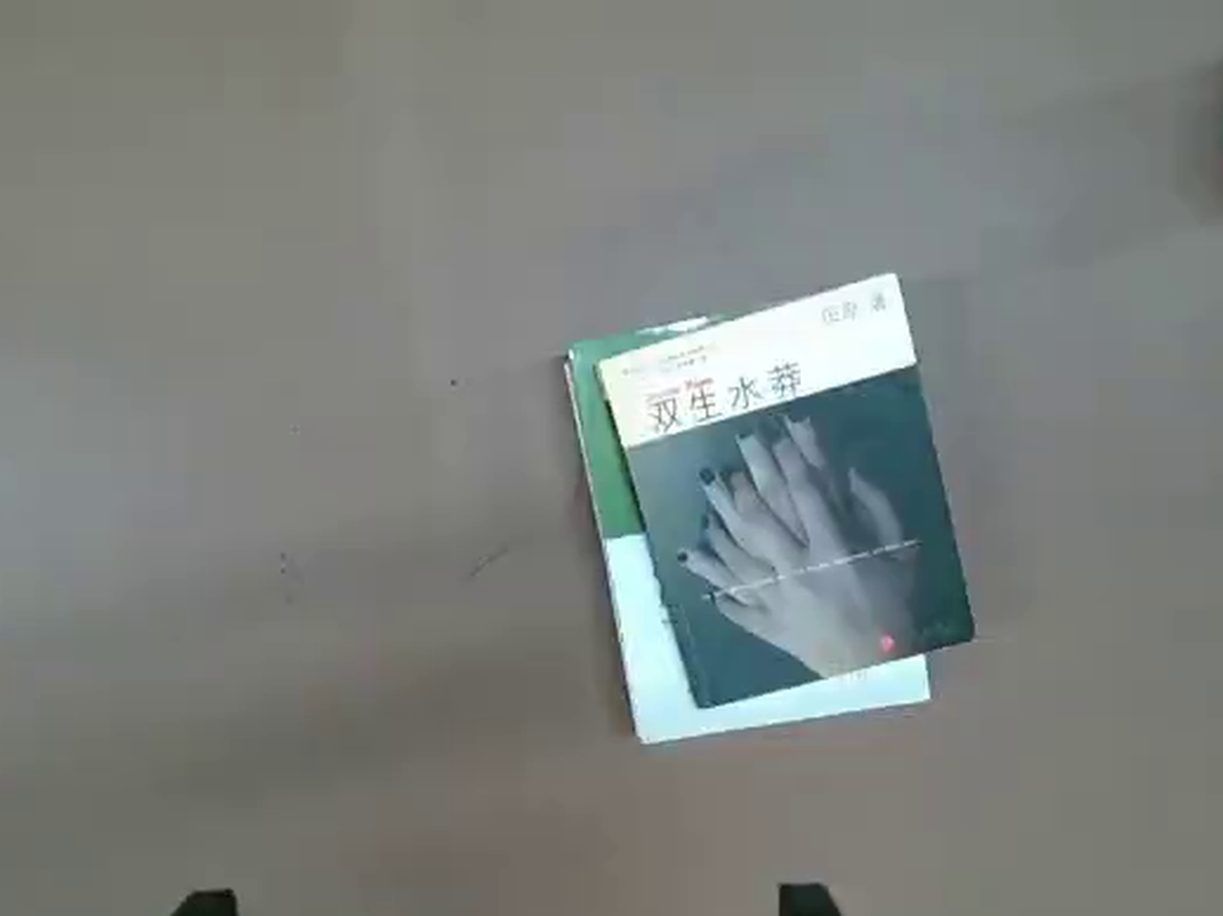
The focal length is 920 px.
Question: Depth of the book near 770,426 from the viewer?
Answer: 0.503 m

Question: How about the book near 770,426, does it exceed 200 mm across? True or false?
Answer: False

